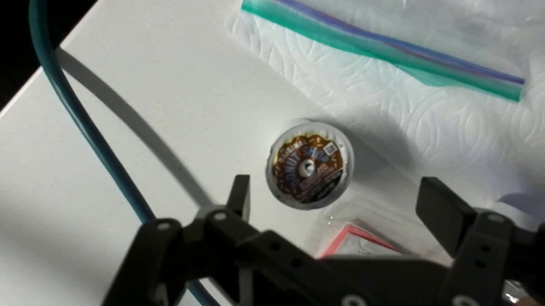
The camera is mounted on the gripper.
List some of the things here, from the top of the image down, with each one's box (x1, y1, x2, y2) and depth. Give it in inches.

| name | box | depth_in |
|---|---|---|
| clear plastic zip bag | [242, 0, 545, 101] | 7.7 |
| white paper towel | [232, 11, 545, 207] | 8.6 |
| clear plastic zip bag | [305, 198, 451, 265] | 9.3 |
| red and white package | [322, 224, 401, 257] | 9.1 |

